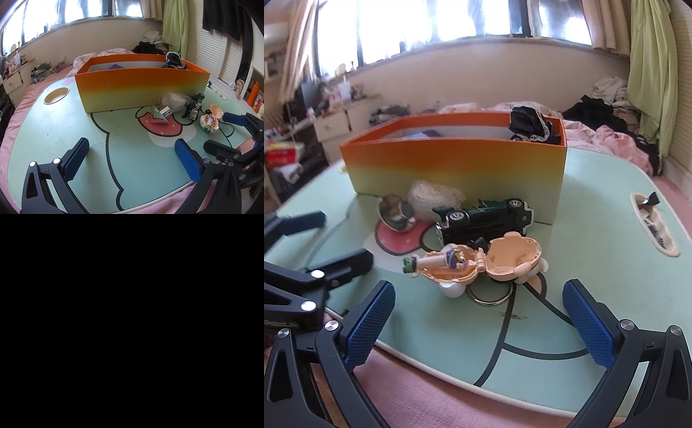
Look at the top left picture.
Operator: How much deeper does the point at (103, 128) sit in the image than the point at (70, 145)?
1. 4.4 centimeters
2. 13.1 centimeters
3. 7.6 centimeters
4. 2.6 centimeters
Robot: 4.
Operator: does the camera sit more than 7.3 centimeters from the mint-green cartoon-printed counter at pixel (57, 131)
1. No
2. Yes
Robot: 2.
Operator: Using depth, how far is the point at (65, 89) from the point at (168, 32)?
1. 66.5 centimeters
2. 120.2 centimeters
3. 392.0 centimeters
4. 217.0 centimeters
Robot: 2.
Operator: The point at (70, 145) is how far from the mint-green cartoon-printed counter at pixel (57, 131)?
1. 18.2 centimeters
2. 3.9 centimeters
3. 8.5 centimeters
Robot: 2.
